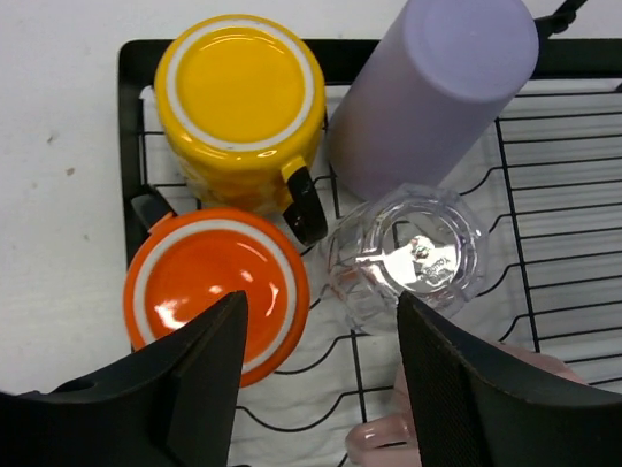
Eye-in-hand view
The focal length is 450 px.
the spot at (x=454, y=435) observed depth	8.3 centimeters
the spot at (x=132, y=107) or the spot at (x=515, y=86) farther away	The spot at (x=132, y=107)
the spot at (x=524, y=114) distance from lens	34.5 centimeters
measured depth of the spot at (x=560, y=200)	33.8 centimeters
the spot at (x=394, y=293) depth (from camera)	20.8 centimeters
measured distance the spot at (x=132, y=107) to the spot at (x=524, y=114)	28.2 centimeters
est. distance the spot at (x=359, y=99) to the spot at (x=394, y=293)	10.6 centimeters
